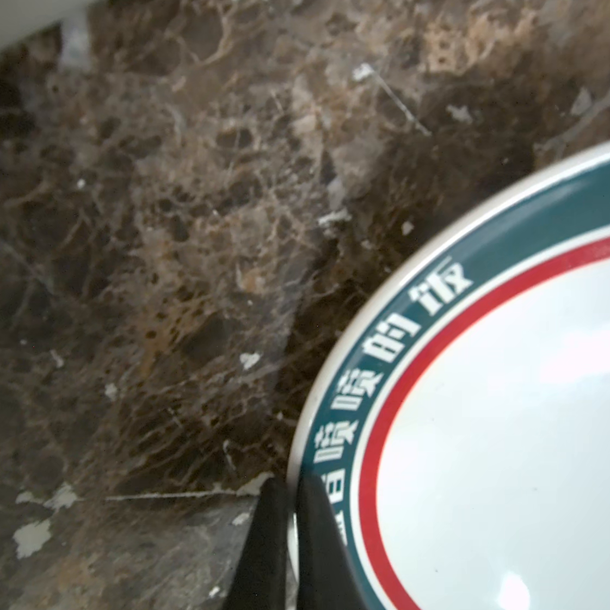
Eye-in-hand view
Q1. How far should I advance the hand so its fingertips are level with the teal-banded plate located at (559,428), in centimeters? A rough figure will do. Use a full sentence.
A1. The remaining forward travel before the fingers are even with the teal-banded plate located at (559,428) is 1 cm.

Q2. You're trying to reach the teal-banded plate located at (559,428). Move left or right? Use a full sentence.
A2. To grasp the teal-banded plate located at (559,428), the jaws have to slide right.

